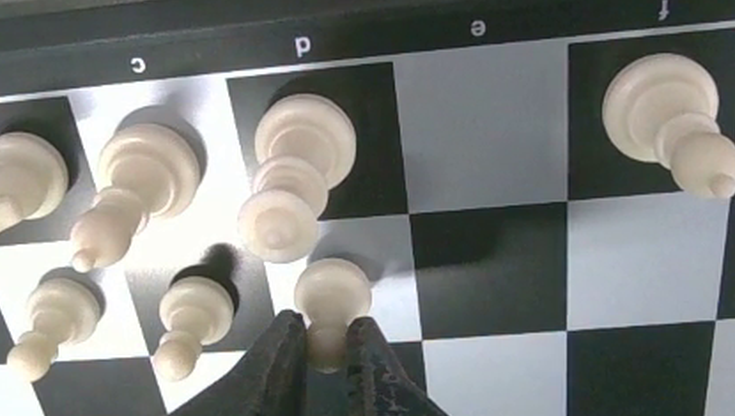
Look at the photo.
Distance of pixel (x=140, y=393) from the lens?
Approximately 18 cm
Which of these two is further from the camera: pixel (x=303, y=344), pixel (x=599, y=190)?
Pixel (x=599, y=190)
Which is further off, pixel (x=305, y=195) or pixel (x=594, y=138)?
Pixel (x=594, y=138)
